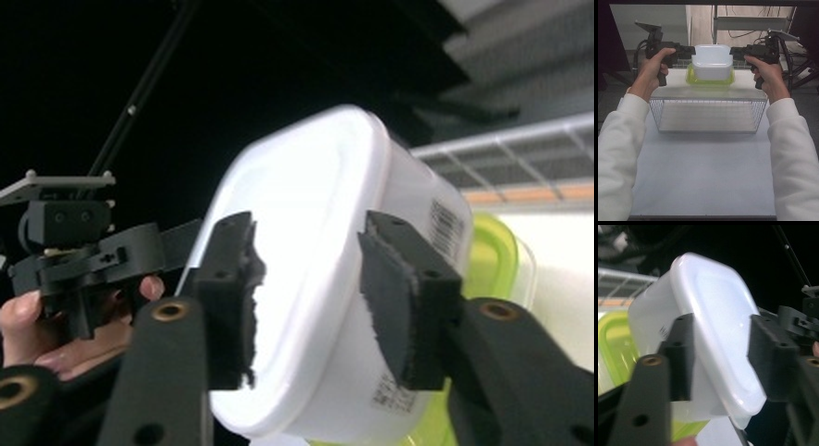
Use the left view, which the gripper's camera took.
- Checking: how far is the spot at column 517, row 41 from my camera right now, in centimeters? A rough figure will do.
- Relative to the camera, the spot at column 517, row 41 sits at a depth of 126 cm.
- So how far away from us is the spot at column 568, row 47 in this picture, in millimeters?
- Along the camera's viewing axis, the spot at column 568, row 47 is 1099 mm out.
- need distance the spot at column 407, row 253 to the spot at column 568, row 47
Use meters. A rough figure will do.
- The straight-line distance between the spot at column 407, row 253 and the spot at column 568, row 47 is 1.32 m.
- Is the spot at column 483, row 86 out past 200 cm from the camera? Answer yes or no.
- No
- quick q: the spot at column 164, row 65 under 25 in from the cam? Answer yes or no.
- No
